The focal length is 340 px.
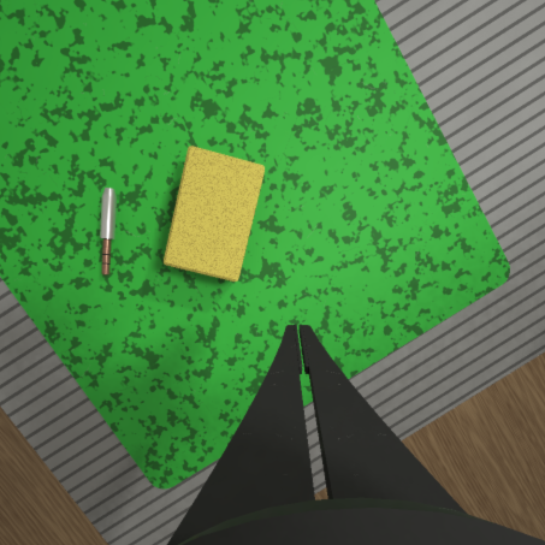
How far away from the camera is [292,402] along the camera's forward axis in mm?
96

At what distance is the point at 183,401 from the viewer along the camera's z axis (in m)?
0.294

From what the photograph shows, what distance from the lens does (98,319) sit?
286 mm

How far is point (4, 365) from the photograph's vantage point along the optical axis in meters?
0.283

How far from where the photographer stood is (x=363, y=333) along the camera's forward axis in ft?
0.997

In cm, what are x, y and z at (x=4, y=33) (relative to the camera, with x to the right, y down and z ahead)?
(-20.9, -18.5, 27.3)

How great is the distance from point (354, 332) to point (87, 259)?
240 millimetres

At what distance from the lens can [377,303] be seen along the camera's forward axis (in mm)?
304

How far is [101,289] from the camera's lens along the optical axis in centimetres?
28.5

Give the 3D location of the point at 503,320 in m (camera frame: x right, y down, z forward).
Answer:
(0.213, 0.046, 0.315)

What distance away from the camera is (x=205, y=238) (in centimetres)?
25.0

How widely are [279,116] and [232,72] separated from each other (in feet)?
0.166

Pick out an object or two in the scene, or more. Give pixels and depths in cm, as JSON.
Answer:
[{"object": "sponge", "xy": [213, 213], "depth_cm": 25.0}, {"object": "plug", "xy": [107, 226], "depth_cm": 27.3}]

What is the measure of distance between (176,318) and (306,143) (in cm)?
18.5

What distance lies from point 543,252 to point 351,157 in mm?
196
